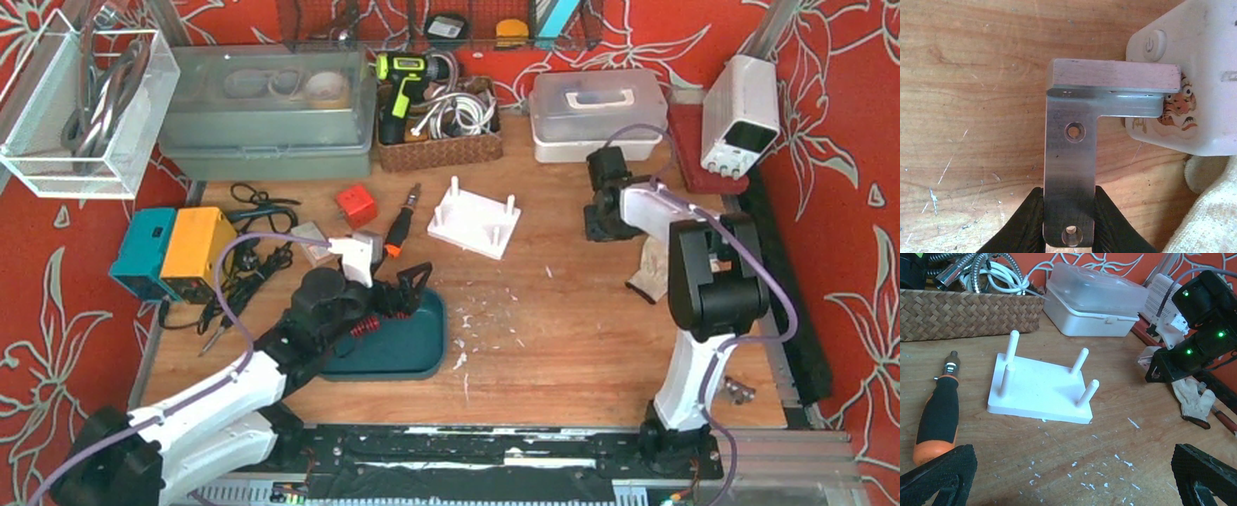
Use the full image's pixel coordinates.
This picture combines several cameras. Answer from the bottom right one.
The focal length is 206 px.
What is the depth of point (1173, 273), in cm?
74.5
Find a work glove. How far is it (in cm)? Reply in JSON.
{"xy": [1193, 400], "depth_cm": 49.7}
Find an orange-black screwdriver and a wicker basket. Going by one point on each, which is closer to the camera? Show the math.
Orange-black screwdriver: at (940, 411), depth ≈ 22.3 cm
Wicker basket: at (963, 313), depth ≈ 33.3 cm
Compare the depths: 22.3 < 33.3
Answer: orange-black screwdriver
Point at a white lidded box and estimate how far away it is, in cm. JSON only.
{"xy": [1095, 300], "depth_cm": 48.2}
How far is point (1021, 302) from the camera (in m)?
0.386
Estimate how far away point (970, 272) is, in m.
0.356
